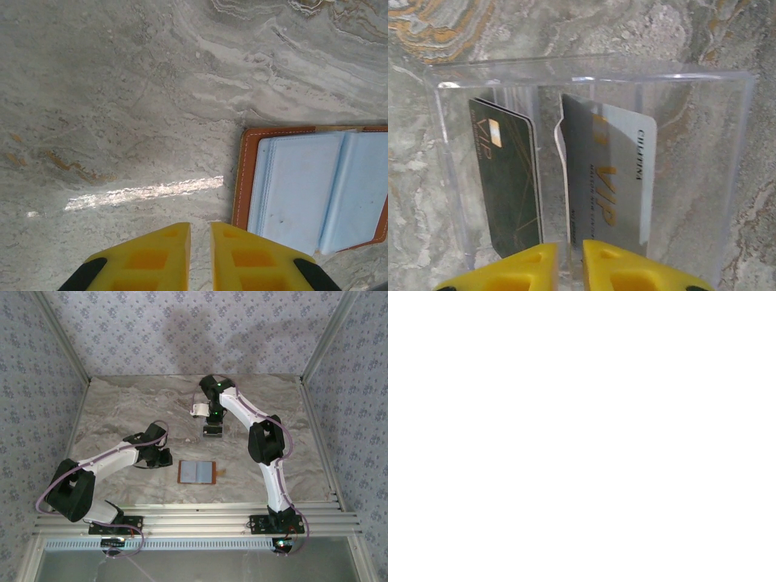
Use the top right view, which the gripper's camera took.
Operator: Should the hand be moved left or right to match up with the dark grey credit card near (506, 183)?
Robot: left
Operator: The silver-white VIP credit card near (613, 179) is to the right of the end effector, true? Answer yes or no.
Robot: yes
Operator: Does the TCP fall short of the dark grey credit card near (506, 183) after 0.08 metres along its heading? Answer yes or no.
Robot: no
